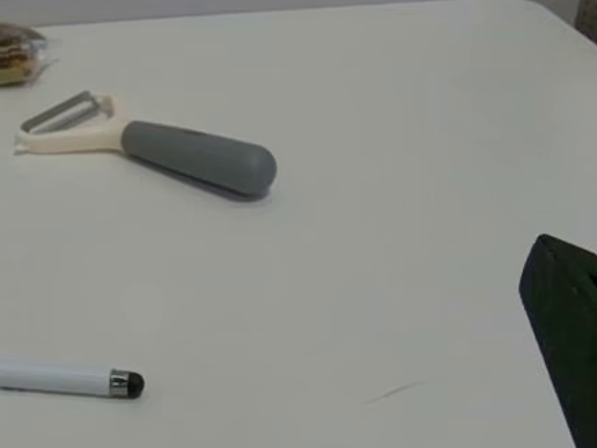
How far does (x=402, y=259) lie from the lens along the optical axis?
0.37 m

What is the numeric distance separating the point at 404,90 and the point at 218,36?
0.15 metres

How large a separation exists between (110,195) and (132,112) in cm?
10.2

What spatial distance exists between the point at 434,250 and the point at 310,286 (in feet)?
0.18

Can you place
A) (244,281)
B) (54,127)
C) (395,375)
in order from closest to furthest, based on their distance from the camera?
(395,375), (244,281), (54,127)

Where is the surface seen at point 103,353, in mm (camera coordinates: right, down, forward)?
(-69, 46, 308)

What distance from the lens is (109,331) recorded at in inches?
12.58

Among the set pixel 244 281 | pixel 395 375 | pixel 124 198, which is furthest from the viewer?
pixel 124 198

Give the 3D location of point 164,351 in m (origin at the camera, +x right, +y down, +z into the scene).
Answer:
(-0.048, 0.045, 0.311)

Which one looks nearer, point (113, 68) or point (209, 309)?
point (209, 309)

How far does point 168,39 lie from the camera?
1.977ft

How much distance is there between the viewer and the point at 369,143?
46.5 centimetres

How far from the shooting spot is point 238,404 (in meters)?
0.29

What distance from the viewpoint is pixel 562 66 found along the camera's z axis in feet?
1.83

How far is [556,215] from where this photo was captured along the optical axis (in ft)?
1.34

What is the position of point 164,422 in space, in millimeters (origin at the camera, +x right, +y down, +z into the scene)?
(-43, 63, 279)

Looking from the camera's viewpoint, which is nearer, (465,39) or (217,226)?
(217,226)

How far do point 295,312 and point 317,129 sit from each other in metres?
0.16

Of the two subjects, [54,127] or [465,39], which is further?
[465,39]

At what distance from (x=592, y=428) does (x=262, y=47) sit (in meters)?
0.50

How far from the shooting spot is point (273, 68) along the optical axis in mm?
557

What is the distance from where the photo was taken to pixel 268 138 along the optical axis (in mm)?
470

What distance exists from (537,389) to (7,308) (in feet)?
0.62
